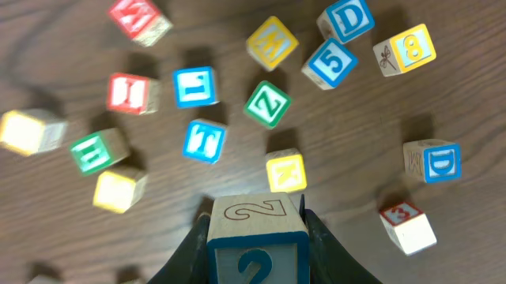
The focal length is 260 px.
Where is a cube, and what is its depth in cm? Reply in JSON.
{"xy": [406, 51], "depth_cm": 20.5}
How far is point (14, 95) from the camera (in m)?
0.24
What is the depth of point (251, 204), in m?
0.09
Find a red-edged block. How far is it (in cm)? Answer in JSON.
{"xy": [134, 90], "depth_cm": 21.0}
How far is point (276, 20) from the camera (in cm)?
20.2
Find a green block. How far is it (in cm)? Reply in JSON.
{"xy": [269, 102], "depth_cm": 21.1}
